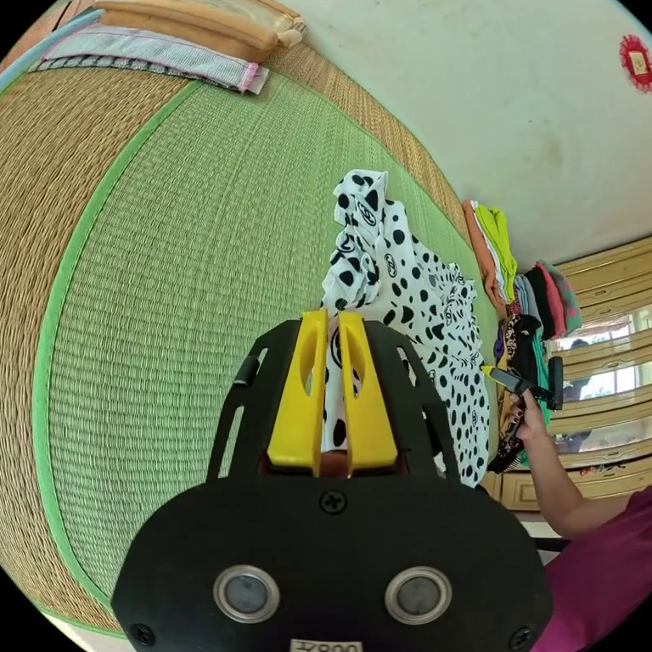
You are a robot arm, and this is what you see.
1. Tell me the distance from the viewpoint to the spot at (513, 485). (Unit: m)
1.048 m
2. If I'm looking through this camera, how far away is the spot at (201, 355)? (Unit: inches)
5.6 in
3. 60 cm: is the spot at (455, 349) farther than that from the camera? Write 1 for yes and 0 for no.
0
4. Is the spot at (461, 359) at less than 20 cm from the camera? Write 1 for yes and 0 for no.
0
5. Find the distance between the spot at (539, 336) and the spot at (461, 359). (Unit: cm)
65.9 cm
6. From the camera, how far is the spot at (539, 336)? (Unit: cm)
71.4 cm
